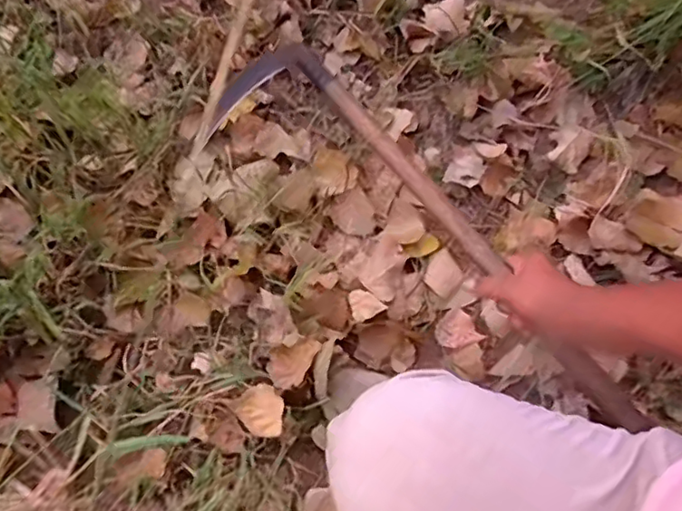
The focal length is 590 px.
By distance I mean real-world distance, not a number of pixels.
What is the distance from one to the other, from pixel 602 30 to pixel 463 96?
0.876ft

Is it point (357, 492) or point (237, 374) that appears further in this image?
point (237, 374)

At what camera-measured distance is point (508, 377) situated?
80.9cm

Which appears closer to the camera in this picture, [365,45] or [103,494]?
[103,494]

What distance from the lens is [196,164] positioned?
925 mm

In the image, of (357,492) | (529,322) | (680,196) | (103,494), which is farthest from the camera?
(680,196)

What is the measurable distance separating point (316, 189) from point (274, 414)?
36.0 centimetres

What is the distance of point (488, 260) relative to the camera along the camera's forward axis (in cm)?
62.4

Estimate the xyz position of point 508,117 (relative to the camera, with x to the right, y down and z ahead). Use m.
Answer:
(0.263, -0.218, 0.944)

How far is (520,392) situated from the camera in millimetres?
805

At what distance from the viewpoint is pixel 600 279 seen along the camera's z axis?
85.7cm

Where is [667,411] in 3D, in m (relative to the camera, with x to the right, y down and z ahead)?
(0.424, 0.203, 0.786)

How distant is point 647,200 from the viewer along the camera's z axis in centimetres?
88.5

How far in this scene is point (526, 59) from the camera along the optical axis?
3.228ft

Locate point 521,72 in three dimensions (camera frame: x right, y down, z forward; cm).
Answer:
(28.9, -29.4, 96.5)

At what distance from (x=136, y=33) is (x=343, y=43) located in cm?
35.9

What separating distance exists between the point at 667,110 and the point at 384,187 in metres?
0.455

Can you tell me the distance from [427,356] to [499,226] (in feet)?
0.745

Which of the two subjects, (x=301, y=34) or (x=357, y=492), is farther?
(x=301, y=34)

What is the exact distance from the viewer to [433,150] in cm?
96.3

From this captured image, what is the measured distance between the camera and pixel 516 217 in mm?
888

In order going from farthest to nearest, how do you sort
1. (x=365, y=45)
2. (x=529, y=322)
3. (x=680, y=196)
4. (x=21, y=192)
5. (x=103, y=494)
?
(x=365, y=45) > (x=680, y=196) > (x=21, y=192) > (x=103, y=494) > (x=529, y=322)

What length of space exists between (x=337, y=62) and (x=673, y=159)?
0.566 meters
